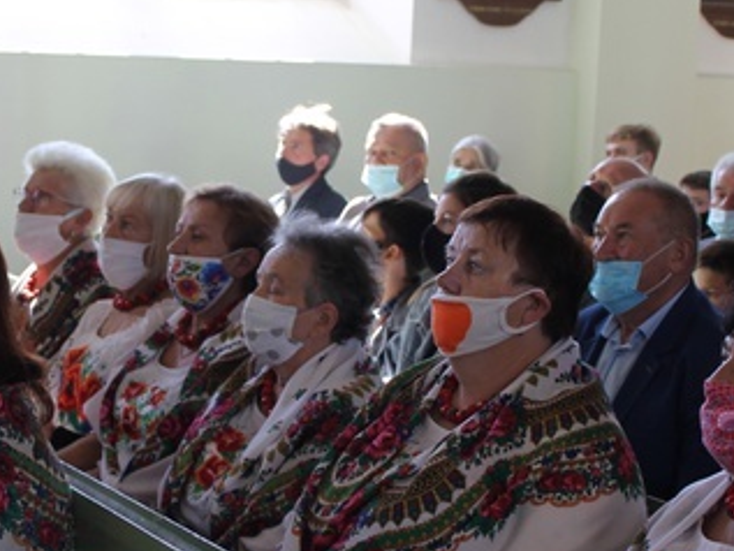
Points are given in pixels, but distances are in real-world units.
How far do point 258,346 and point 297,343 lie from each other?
9 centimetres

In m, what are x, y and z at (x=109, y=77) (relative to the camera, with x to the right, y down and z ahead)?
(-1.45, -1.12, 10.01)

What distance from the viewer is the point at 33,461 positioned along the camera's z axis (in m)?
3.08

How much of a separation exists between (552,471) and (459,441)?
181 mm

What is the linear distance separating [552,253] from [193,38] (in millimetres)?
7588

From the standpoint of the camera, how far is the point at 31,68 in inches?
384

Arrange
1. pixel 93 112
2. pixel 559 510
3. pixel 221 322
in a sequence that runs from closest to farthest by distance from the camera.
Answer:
1. pixel 559 510
2. pixel 221 322
3. pixel 93 112

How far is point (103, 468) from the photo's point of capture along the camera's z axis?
14.5ft

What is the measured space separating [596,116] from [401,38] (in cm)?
134

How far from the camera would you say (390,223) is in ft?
17.2

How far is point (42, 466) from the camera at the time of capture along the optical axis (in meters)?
3.11

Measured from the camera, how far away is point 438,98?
11.0 metres

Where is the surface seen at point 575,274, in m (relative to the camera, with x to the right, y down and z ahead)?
(0.39, 0.00, 3.39)

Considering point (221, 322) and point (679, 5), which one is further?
point (679, 5)

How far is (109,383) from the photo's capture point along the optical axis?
4.53m

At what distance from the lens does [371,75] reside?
35.3 ft

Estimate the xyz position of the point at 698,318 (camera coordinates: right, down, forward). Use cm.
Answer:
(78, 10, 427)

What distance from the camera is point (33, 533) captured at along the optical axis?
120 inches

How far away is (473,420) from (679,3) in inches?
342

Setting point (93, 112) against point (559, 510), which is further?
point (93, 112)

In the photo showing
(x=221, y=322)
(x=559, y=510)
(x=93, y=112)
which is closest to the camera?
(x=559, y=510)

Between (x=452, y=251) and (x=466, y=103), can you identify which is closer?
(x=452, y=251)

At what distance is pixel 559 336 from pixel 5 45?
287 inches
